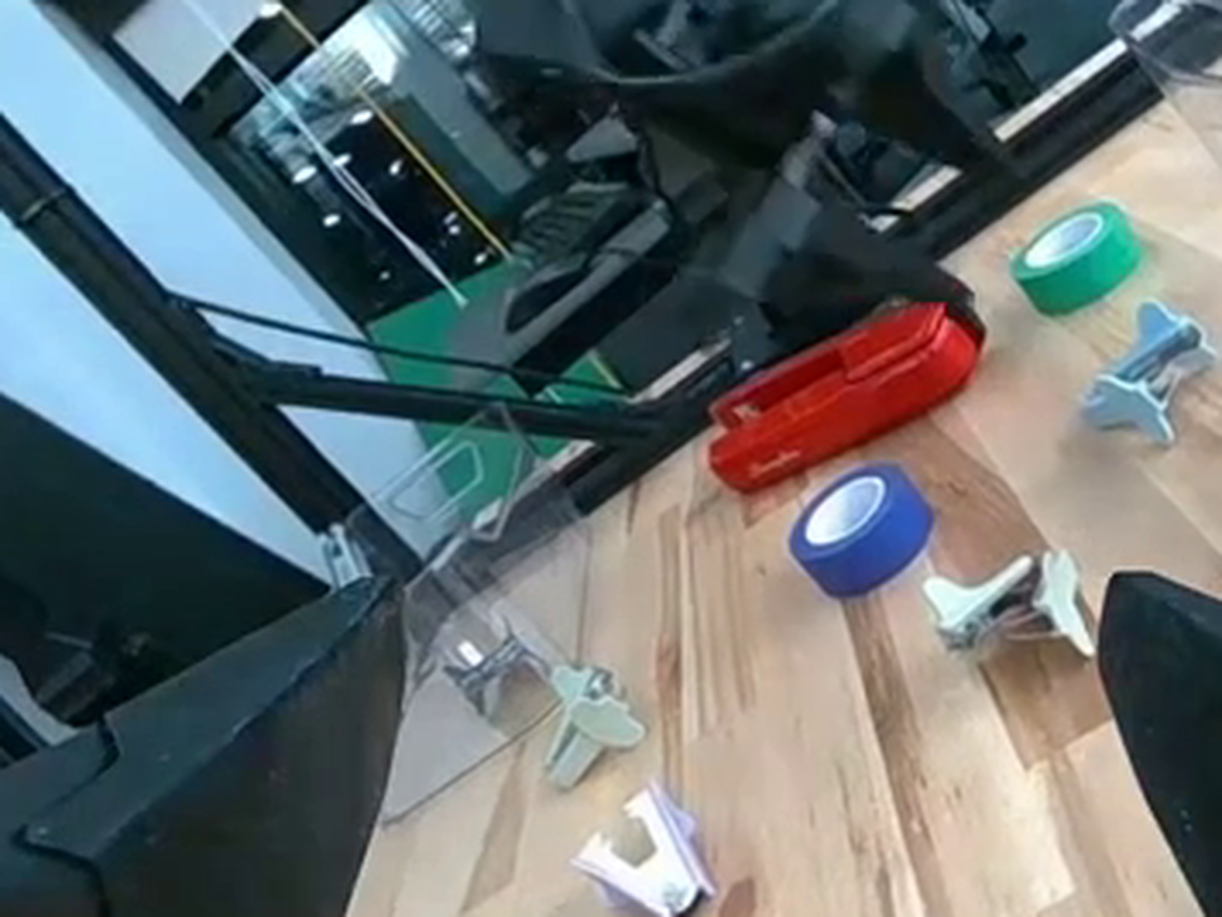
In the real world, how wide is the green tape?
6.2 centimeters
